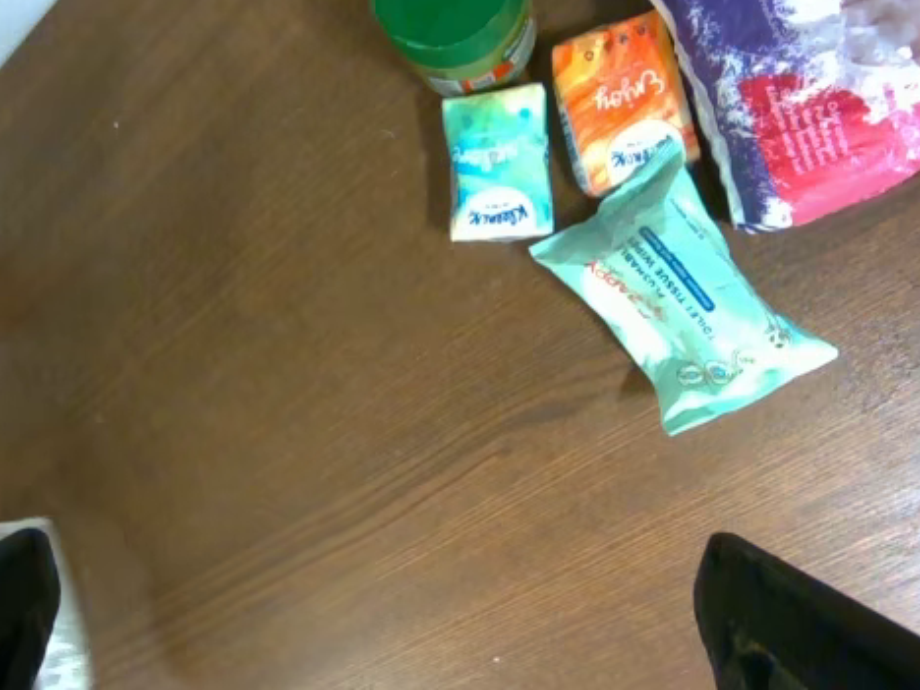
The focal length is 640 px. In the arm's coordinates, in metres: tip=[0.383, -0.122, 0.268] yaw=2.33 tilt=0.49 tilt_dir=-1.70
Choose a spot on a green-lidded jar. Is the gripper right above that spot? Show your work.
Green-lidded jar: at (460, 28)
Where the gripper would land: (530, 372)
Gap right in the picture ≈ -0.024 m
Gap up in the picture ≈ 0.155 m
Picture right, in the arm's axes = (cos(yaw), sin(yaw)) = (cos(2.33), sin(2.33)) = (-0.688, 0.725)
Picture up, in the arm's axes = (-sin(yaw), cos(yaw)) = (-0.725, -0.688)
Move = gap right * picture right + gap up * picture up = -0.024 * (-0.688, 0.725) + 0.155 * (-0.725, -0.688) = (-0.096, -0.124) m
Goal = tip + move = (0.383, -0.122) + (-0.096, -0.124) = (0.287, -0.246) m
Distance to move = sqrt((-0.096)^2 + (-0.124)^2) = 0.157 m
Lined up (within 0.02 m)? 0.157 >= 0.02, so no
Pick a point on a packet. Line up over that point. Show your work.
Packet: at (718, 348)
Where the gripper would land: (530, 372)
Gap right in the picture ≈ 0.087 m
Gap up in the picture ≈ 0.019 m
Picture right, in the arm's axes = (cos(yaw), sin(yaw)) = (cos(2.33), sin(2.33)) = (-0.688, 0.725)
Picture up, in the arm's axes = (-sin(yaw), cos(yaw)) = (-0.725, -0.688)
Move = gap right * picture right + gap up * picture up = 0.087 * (-0.688, 0.725) + 0.019 * (-0.725, -0.688) = (-0.074, 0.050) m
Goal = tip + move = (0.383, -0.122) + (-0.074, 0.050) = (0.309, -0.072) m
Distance to move = sqrt((-0.074)^2 + 0.050^2) = 0.089 m
Lined up before the move (within 0.02 m)? 0.089 >= 0.02, so no
